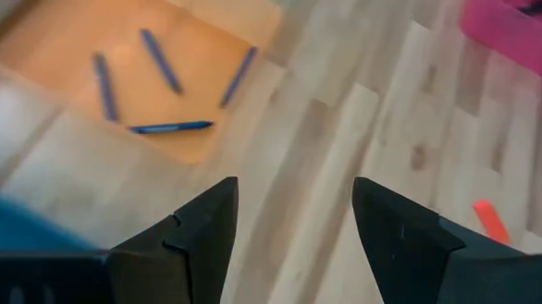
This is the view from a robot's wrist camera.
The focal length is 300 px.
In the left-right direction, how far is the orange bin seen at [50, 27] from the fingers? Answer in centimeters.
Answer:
left: 25.3
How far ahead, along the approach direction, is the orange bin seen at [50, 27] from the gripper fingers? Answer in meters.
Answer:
0.246
